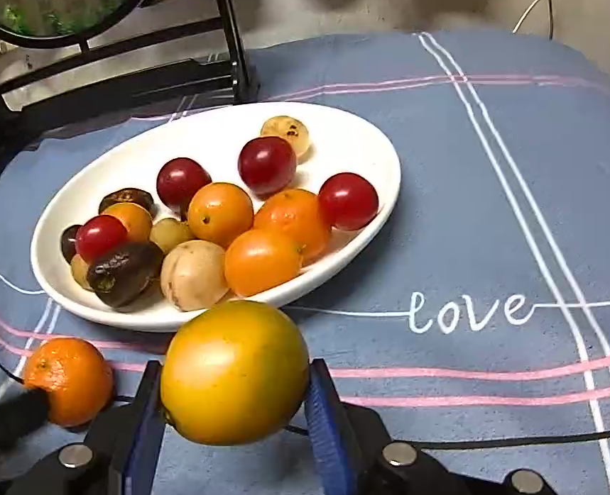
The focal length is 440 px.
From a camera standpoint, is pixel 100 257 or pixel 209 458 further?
pixel 100 257

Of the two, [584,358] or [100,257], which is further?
[100,257]

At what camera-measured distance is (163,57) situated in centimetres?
104.8

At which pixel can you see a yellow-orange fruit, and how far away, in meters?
[234, 373], 0.098 meters

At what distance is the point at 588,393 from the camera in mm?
158

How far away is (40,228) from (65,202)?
0.041 metres

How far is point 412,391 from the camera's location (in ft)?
0.592

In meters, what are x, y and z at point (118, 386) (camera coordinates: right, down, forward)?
(-0.094, 0.072, 0.200)

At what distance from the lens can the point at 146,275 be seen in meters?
0.216

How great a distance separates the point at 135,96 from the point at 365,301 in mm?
375

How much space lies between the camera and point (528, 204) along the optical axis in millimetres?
258

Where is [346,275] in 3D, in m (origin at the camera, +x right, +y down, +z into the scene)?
(0.023, 0.015, 0.242)

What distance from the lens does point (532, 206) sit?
255 millimetres

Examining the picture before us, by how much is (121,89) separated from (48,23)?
0.404 ft

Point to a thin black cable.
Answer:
[564, 439]

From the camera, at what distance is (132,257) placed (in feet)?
0.697

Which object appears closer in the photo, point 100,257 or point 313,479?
point 313,479

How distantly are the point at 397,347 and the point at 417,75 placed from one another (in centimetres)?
32.8

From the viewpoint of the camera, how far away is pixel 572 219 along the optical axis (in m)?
0.241
